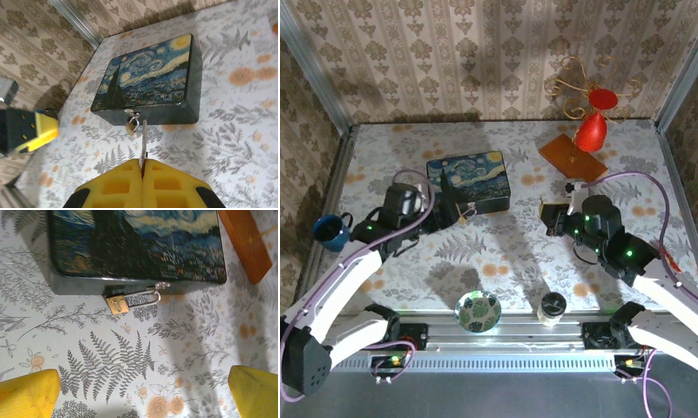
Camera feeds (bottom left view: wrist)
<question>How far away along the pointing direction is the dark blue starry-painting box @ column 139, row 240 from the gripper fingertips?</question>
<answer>Approximately 5.3 in.</answer>
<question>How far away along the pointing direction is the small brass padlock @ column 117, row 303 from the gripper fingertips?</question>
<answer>Approximately 5.7 in.</answer>
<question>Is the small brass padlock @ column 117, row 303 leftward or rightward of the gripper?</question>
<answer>My answer: left.</answer>
